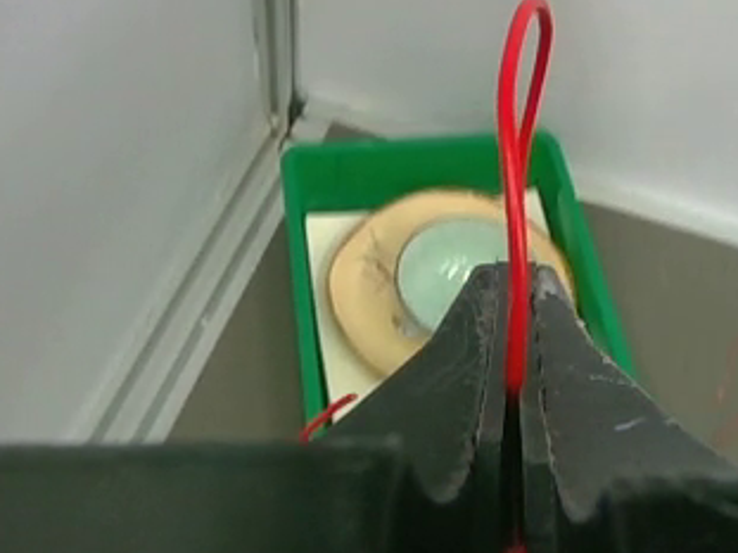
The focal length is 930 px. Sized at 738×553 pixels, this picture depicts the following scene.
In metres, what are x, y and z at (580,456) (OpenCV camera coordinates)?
(0.017, 0.015, 0.075)

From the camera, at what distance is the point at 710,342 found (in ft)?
2.593

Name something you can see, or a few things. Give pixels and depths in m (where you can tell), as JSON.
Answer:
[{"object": "plate", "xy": [361, 274], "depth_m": 0.765}, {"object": "red cable", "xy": [523, 72]}, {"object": "green bin", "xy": [309, 285], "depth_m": 0.744}]

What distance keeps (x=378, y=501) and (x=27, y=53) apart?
545 millimetres

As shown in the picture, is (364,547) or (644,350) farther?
(644,350)

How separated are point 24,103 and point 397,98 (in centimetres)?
42.2

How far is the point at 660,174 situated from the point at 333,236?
318 mm

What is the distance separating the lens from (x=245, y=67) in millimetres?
847

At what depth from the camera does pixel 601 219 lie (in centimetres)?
86.3

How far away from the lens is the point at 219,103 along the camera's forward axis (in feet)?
2.684

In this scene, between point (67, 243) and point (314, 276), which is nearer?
point (67, 243)

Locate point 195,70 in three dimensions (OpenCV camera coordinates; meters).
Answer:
(-0.136, -0.164, 0.747)

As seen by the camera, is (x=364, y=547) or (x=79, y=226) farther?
(x=79, y=226)

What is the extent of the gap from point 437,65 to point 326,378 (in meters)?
0.309

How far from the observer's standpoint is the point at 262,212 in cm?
86.4

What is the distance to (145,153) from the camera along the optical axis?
2.342 feet

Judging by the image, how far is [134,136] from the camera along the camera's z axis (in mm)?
688

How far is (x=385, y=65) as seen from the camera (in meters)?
0.870
